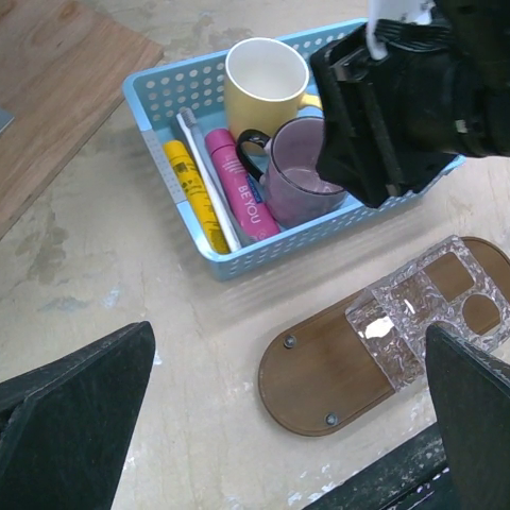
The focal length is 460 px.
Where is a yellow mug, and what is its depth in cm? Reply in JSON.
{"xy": [266, 68], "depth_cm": 45.8}
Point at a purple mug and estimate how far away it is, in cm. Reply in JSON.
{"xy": [303, 197], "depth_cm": 42.4}
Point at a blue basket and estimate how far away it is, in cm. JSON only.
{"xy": [184, 84], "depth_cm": 46.8}
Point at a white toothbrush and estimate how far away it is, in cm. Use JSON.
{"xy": [219, 201], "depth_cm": 46.0}
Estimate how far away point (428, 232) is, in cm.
53.2
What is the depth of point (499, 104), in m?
0.20
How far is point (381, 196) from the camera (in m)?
0.29
